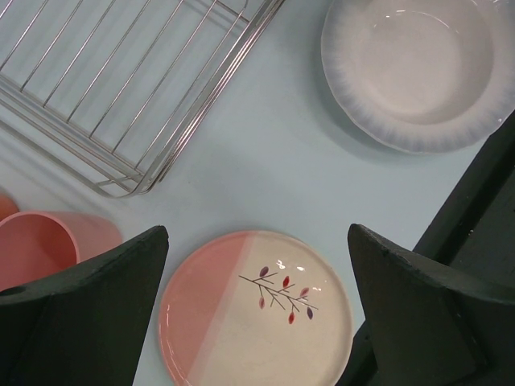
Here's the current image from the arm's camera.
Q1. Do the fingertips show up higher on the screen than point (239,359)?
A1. Yes

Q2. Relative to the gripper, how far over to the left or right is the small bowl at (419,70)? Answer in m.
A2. right: 0.179

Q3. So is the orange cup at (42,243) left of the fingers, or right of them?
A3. left

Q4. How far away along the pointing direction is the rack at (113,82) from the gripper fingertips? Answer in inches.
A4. 9.4

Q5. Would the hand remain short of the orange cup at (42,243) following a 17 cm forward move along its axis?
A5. No

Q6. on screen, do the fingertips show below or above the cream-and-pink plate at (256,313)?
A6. Above

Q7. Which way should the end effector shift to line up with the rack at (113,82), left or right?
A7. left

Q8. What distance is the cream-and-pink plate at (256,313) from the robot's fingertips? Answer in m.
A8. 0.218

